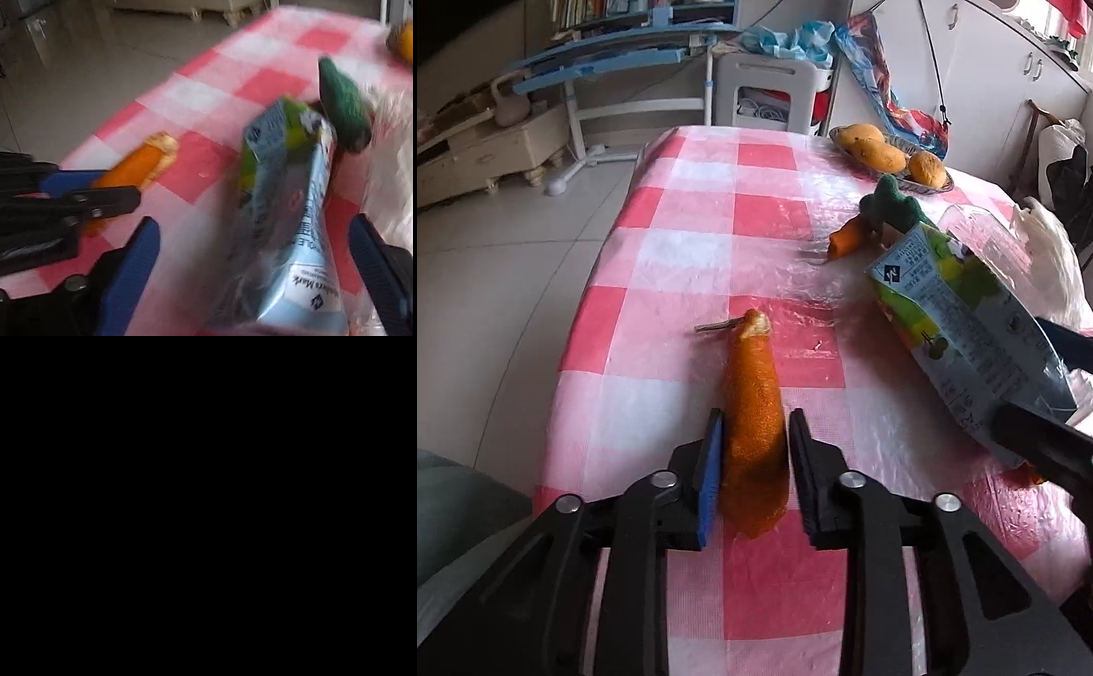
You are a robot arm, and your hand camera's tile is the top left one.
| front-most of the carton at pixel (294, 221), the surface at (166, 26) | The carton at pixel (294, 221) |
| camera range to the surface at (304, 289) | 10.0 centimetres |
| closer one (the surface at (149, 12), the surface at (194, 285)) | The surface at (194, 285) |
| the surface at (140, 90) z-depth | 123.6 centimetres |
